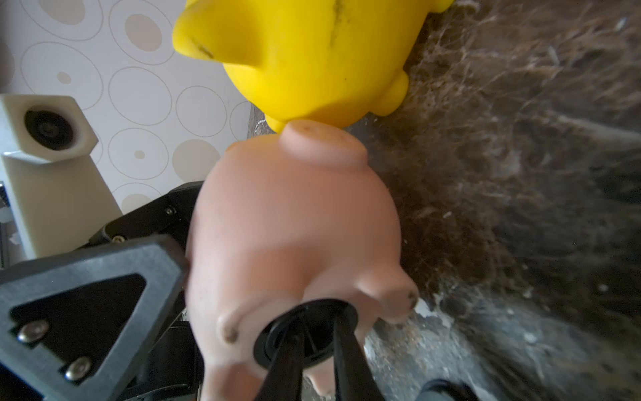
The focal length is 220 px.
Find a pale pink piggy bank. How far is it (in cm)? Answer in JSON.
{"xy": [294, 233], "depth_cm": 7.5}
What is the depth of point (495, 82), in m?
0.09
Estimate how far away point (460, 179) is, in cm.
9.8
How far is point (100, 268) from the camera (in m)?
0.08
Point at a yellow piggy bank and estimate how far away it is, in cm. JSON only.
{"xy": [312, 57], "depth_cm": 9.1}
